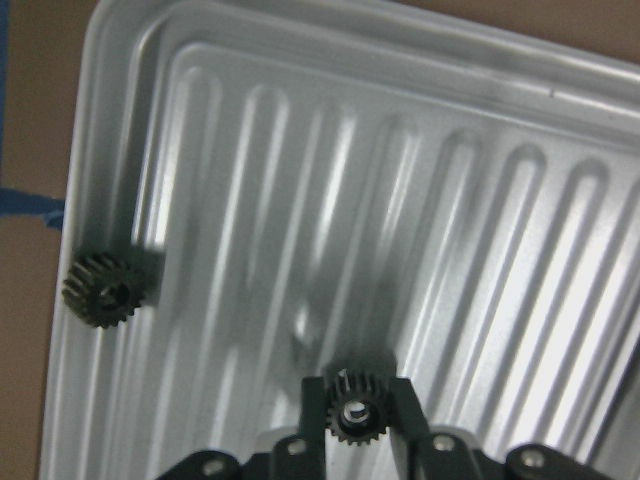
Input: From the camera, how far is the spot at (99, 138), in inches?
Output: 5.3in
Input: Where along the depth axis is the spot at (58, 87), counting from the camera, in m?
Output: 0.140m
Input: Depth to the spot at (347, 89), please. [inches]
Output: 5.4in
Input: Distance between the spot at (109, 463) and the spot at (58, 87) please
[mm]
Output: 129mm
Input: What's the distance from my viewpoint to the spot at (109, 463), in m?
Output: 0.167m
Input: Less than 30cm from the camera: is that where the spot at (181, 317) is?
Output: yes
